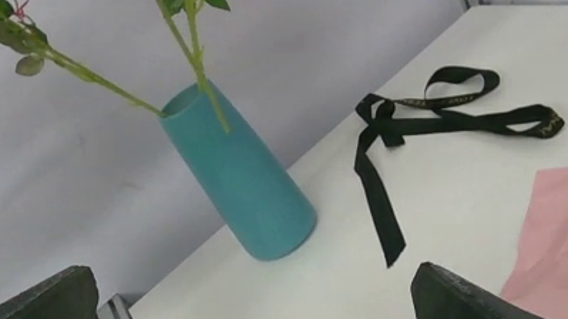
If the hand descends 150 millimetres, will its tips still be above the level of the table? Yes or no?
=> Yes
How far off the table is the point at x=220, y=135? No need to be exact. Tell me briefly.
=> It's 171 millimetres up.
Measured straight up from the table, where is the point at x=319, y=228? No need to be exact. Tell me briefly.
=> Its height is 0 millimetres.
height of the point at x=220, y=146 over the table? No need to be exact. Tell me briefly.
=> It's 162 millimetres up.
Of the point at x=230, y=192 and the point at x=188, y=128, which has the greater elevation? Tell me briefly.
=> It's the point at x=188, y=128.
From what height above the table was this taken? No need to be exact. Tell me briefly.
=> The camera is at 393 millimetres.
